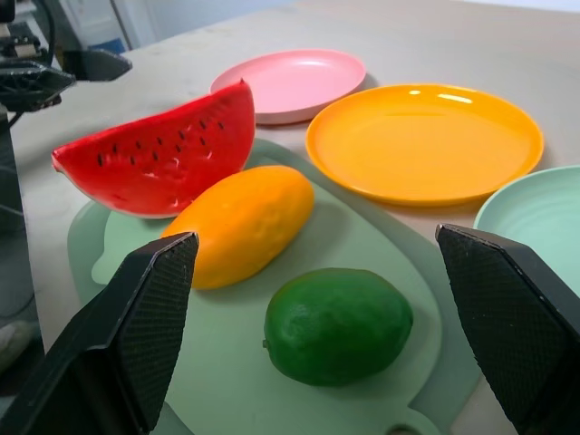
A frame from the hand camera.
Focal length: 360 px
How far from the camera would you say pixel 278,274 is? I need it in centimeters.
~22.1 centimeters
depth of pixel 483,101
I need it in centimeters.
~32.0 centimeters
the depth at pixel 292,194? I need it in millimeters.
~218 millimeters
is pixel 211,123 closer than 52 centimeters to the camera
yep
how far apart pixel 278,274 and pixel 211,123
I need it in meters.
~0.126 meters
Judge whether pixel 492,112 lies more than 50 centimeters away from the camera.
nope
